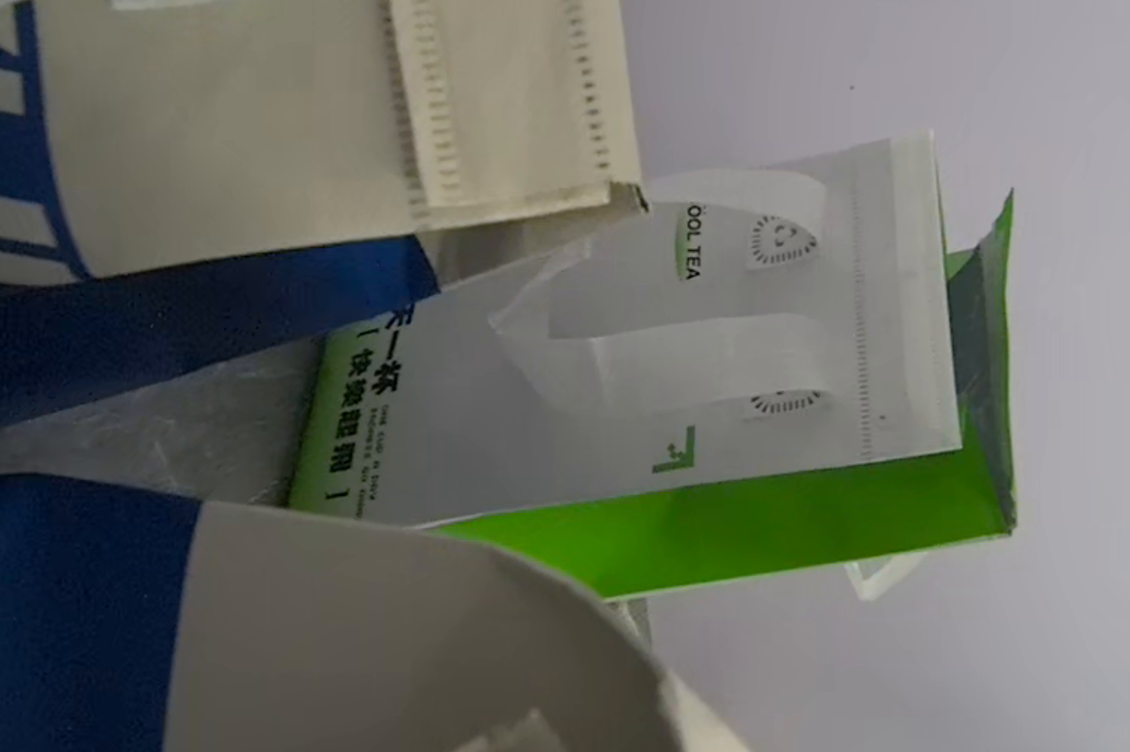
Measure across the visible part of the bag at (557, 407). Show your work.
True size ~ 27.7 cm
Opposite edges: (303, 452), (1007, 328)
Apparent size = sqrt((1007 - 303)**2 + (452 - 328)**2) = 715 px
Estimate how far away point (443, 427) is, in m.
0.379
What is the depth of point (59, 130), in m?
0.156
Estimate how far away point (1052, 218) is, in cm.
66.9
